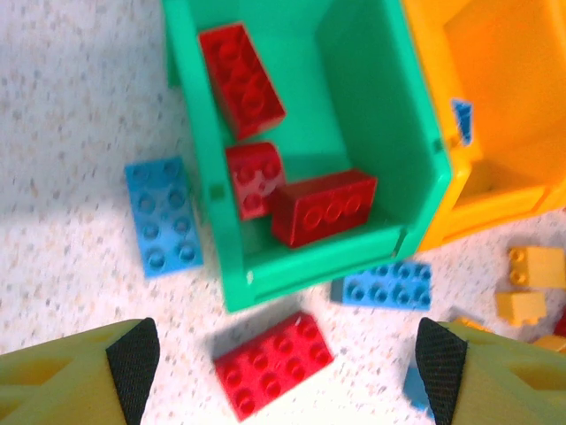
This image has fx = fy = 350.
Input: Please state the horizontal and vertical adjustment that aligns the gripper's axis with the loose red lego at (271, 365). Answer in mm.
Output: left: 9 mm, down: 91 mm
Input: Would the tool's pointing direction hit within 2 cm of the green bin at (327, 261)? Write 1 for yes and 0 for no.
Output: 0
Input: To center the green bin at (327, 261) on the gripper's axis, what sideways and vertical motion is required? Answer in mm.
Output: right: 21 mm, down: 37 mm
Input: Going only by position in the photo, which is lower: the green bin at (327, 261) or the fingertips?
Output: the fingertips
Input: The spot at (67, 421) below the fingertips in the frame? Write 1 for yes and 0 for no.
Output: 1
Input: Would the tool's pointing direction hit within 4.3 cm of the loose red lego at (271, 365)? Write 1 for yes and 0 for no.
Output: 0
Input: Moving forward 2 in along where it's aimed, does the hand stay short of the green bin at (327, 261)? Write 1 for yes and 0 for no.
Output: 1
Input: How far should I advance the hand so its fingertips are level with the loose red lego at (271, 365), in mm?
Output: roughly 65 mm
